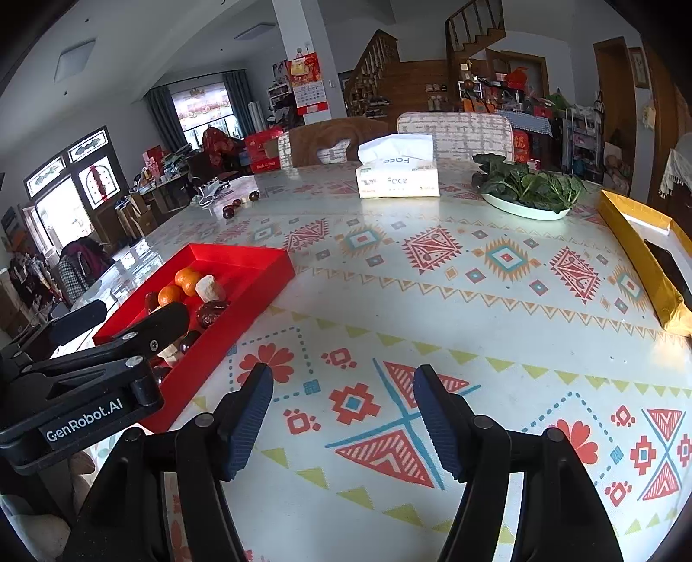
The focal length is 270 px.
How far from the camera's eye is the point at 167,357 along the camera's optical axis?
0.224m

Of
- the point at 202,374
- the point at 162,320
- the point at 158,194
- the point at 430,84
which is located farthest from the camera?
the point at 158,194

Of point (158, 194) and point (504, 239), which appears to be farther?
point (158, 194)

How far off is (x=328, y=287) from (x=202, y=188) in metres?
0.825

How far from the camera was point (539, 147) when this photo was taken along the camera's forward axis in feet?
7.166

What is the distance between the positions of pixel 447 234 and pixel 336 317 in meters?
0.189

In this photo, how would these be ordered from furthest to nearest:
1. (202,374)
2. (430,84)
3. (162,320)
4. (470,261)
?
1. (430,84)
2. (470,261)
3. (202,374)
4. (162,320)

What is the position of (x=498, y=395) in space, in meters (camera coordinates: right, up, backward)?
(0.110, -0.069, -0.155)

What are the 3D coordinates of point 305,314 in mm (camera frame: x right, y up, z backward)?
(-36, -16, -260)

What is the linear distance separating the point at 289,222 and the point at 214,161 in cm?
359.1

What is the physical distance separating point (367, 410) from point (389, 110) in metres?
4.073

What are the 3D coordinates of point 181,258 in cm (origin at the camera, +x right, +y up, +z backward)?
(-27.6, 6.8, -39.3)

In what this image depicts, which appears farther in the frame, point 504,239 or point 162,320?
point 504,239

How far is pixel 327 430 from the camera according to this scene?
0.548 ft

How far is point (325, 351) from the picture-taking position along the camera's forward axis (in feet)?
0.725

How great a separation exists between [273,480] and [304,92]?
2.978 meters

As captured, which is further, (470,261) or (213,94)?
(213,94)

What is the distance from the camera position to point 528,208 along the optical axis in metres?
0.298

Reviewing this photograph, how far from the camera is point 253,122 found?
5.804 m

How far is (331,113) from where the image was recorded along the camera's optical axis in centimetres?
222.6

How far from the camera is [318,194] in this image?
0.531 meters

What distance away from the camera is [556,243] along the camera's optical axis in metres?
0.262

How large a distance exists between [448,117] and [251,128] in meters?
7.125
